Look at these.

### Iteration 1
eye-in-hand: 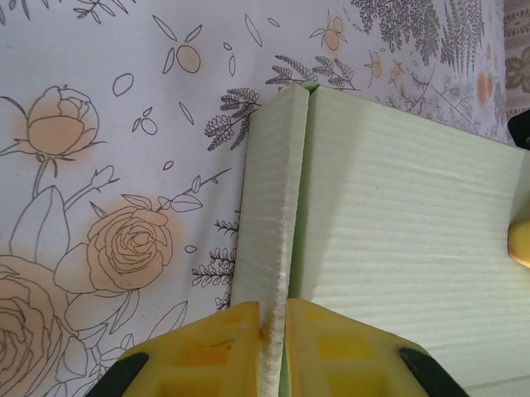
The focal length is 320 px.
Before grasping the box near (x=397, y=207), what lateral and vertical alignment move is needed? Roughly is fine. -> Right 45 millimeters, then up 18 millimeters

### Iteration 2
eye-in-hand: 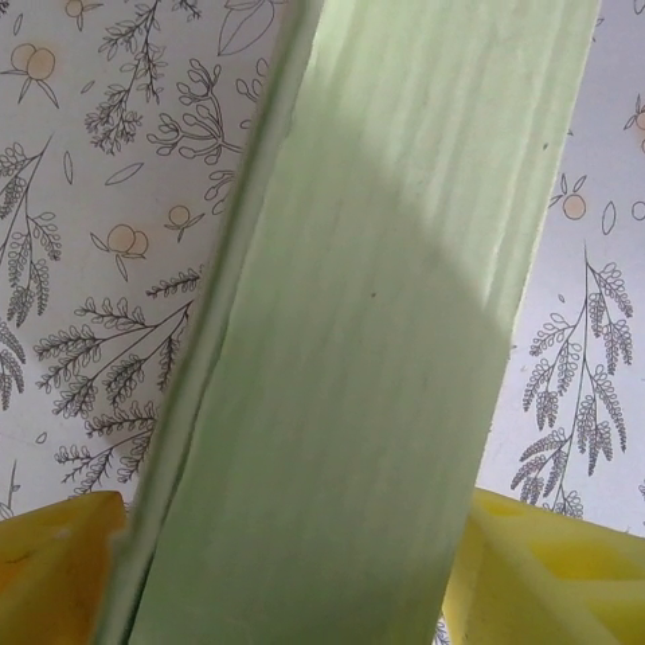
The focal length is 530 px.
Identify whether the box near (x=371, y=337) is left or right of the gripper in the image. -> Right
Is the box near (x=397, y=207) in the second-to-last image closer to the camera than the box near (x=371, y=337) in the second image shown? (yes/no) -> No
